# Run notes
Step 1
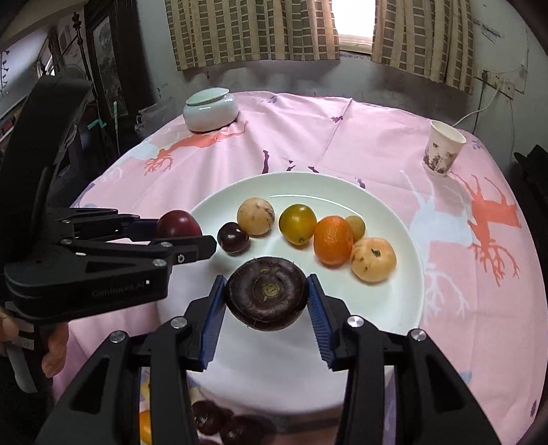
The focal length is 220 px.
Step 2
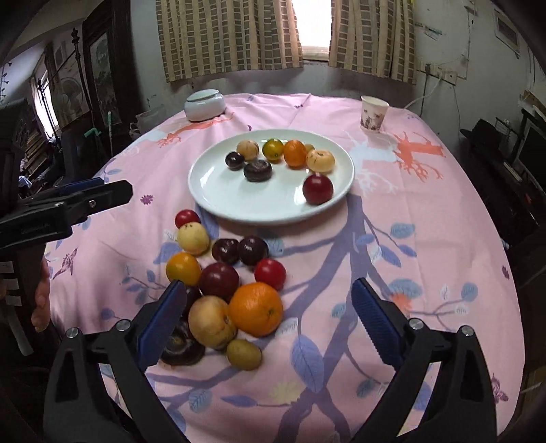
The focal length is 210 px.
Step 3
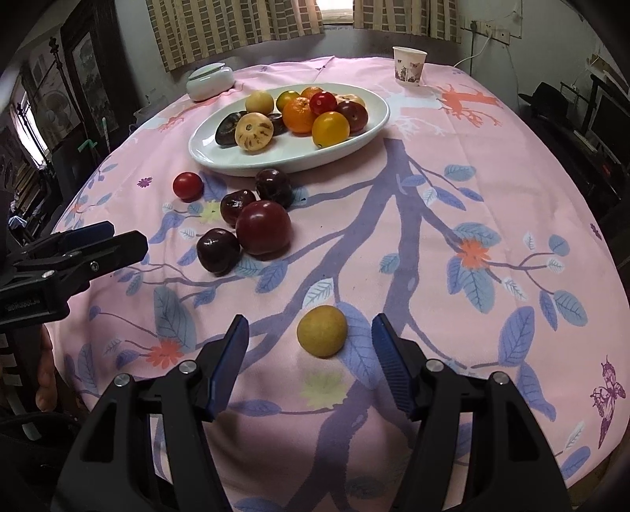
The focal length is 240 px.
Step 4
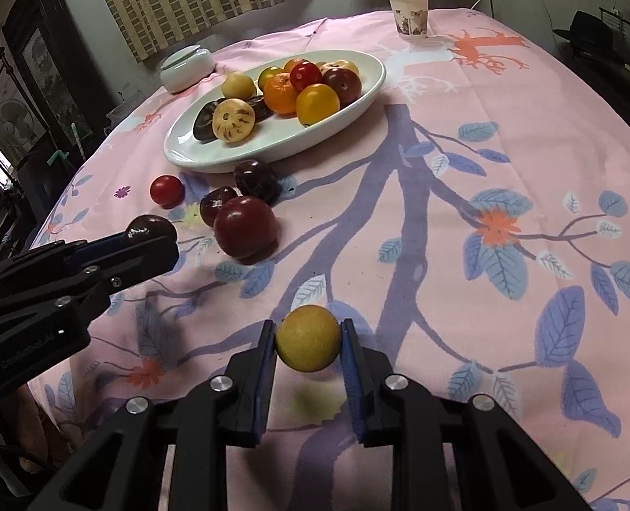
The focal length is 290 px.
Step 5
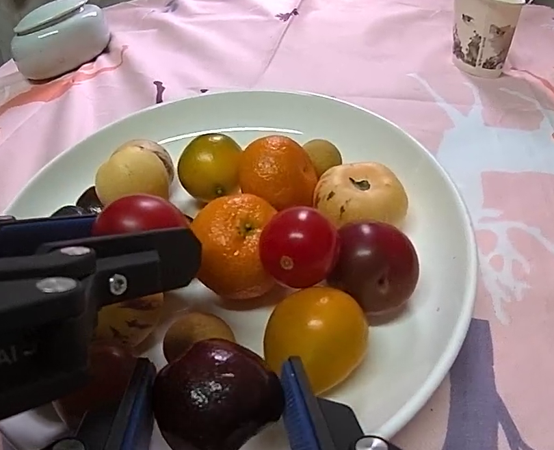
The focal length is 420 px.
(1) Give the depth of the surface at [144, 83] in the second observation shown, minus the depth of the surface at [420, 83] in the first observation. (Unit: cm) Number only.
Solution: 51.8
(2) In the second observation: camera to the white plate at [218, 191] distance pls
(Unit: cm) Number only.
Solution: 31.4
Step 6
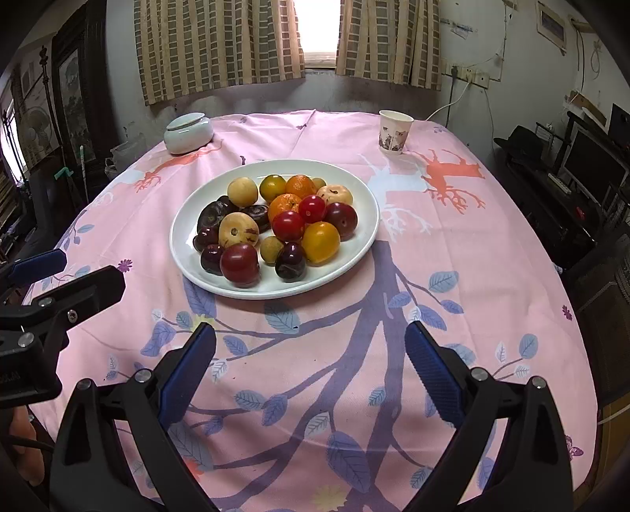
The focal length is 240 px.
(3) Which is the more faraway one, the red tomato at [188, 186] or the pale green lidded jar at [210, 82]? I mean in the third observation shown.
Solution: pale green lidded jar
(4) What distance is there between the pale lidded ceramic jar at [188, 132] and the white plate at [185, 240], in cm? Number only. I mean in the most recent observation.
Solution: 38.9
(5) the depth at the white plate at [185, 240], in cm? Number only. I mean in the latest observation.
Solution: 27.0
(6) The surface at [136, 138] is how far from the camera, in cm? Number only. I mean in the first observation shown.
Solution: 129.9
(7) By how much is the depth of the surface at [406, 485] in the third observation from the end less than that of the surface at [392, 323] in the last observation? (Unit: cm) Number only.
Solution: 16.8
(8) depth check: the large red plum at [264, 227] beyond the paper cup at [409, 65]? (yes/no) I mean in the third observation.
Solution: No
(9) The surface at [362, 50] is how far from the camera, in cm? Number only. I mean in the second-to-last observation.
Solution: 39.9
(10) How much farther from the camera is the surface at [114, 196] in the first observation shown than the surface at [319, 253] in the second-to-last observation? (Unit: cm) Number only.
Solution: 18.8
